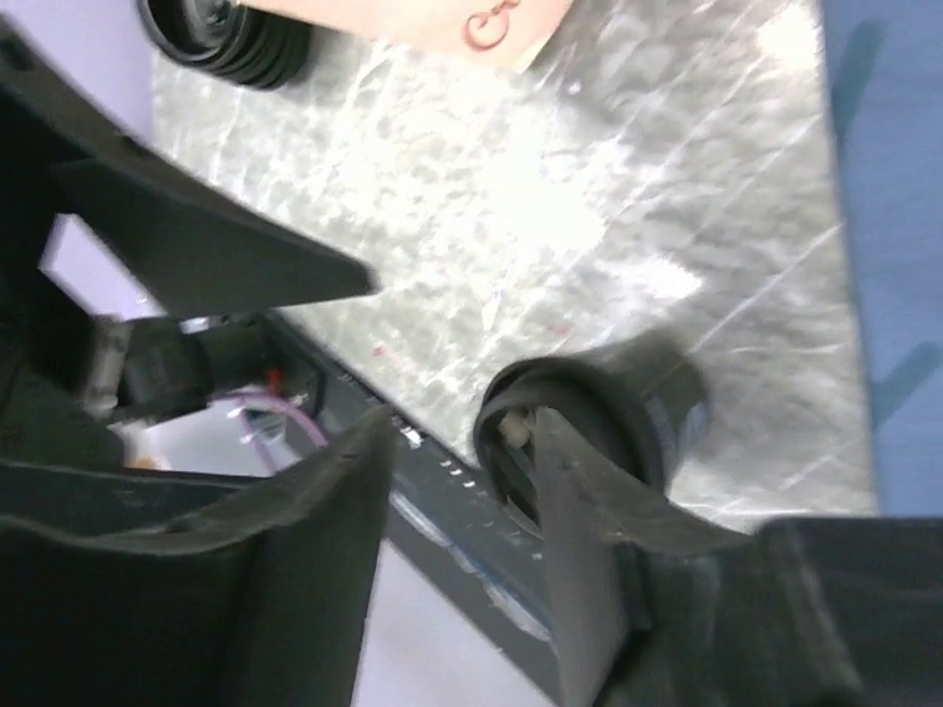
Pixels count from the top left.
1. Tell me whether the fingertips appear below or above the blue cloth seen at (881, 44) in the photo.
below
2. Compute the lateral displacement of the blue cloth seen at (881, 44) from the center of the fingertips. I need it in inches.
5.8 inches to the right
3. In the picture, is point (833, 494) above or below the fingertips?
below
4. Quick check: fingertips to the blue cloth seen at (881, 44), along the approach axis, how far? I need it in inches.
5.4 inches
